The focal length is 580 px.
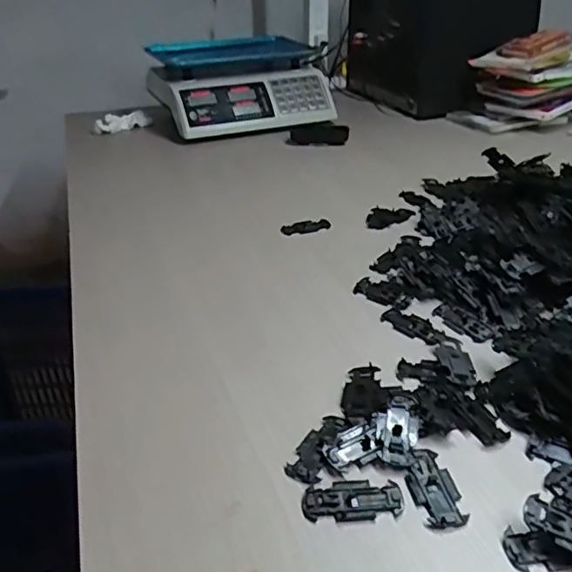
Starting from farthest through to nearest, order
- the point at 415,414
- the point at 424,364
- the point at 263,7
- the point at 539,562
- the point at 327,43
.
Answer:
1. the point at 263,7
2. the point at 327,43
3. the point at 424,364
4. the point at 415,414
5. the point at 539,562

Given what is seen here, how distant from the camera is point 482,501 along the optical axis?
15.25 inches

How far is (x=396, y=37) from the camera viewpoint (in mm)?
1232

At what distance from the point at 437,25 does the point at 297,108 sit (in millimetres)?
322

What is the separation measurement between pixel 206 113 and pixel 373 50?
460mm

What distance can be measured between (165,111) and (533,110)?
0.739 metres

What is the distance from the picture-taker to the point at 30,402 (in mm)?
1431

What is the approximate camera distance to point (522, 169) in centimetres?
76.9

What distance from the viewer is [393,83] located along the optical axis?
1.289m

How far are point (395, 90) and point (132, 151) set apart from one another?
23.24 inches

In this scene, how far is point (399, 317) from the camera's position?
580mm

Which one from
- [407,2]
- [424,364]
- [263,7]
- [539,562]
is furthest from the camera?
[263,7]

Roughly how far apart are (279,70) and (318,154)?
0.230m

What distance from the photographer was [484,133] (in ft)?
3.471

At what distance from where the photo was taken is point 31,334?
1324 millimetres

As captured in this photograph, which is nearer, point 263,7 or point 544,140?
point 544,140

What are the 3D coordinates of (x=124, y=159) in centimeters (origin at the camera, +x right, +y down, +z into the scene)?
(-33.0, -25.9, 118.6)

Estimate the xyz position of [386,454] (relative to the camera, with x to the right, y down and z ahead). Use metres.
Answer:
(0.073, 0.122, 0.422)

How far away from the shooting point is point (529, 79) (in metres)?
1.066

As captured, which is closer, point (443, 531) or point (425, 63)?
point (443, 531)

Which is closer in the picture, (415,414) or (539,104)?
(415,414)

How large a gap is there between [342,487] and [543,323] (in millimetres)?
276

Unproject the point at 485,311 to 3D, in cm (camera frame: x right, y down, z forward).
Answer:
(19.6, 2.5, 57.0)
